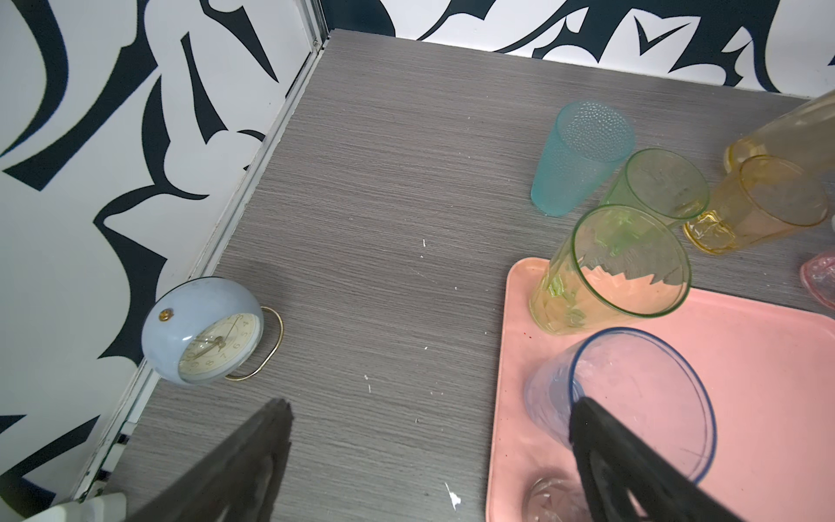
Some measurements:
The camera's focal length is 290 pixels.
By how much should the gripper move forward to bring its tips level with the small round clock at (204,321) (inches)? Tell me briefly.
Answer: Approximately 5.2 inches.
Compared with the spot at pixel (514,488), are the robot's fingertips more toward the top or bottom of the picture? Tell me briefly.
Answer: The robot's fingertips are nearer the top of the picture than the spot at pixel (514,488).
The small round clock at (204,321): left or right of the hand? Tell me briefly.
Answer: That's left.
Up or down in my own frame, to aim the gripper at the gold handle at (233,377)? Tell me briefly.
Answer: You'd move down.
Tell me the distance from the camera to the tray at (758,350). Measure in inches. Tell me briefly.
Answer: The tray at (758,350) sits about 12.6 inches away.
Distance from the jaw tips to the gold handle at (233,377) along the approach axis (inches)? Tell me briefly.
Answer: About 6.3 inches, forward only.
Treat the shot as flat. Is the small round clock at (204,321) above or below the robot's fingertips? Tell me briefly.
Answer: In the shot, the small round clock at (204,321) is above the robot's fingertips.
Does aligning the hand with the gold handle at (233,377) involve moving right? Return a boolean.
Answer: false
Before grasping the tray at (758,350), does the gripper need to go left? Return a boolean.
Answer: false
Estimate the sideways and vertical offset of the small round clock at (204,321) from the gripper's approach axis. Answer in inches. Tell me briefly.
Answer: Shift 7.2 inches left and 2.7 inches down.
